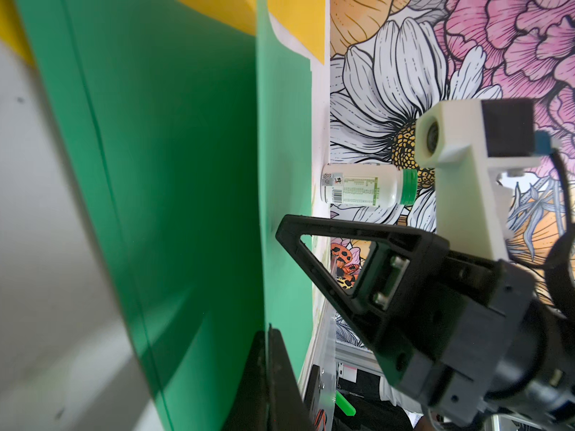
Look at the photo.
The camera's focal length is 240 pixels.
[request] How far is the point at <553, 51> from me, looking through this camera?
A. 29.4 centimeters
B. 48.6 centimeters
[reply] A
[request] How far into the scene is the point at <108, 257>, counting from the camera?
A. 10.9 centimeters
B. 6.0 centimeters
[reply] B
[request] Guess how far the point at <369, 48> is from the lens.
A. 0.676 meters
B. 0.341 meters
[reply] B
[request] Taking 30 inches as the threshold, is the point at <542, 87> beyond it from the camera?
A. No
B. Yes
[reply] A
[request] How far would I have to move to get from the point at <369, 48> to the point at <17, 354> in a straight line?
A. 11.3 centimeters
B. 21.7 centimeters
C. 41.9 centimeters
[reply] C
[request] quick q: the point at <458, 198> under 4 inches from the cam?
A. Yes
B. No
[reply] B
